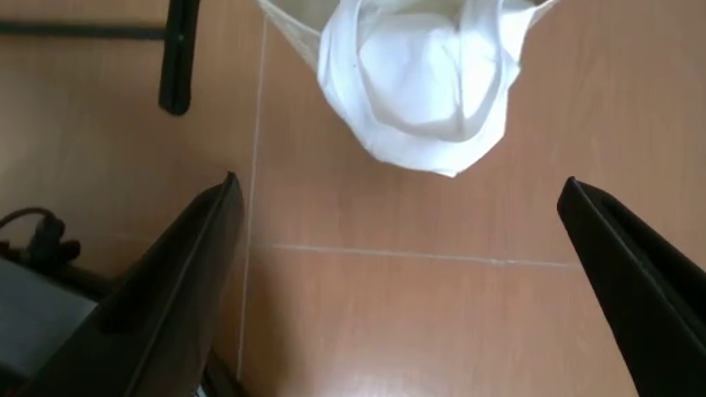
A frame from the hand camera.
Query: In this picture, how far from the camera is the spot at (493, 249) in cm?
Result: Depth: 66.4 centimetres.
Query: Work out how far the spot at (477, 33) is from the camera's viewpoint. In cm, please.
Result: It's about 33.7 centimetres away.
Query: Looking at this photo, what's the depth of the spot at (403, 389) in cm?
Result: Depth: 66.0 centimetres.
Query: How far into the scene is the spot at (218, 114), counting from the camera in cm?
Result: Maybe 71.9 centimetres.
Query: Give me the depth of the spot at (484, 184). In cm, please.
Result: Depth: 67.2 centimetres.
Query: is the spot at (366, 323) closer than 90 centimetres to the camera
(Y/N)
Result: Y
Query: Straight-line distance, the spot at (493, 249) to the spot at (484, 184) in cm?
Result: About 10.0 centimetres.
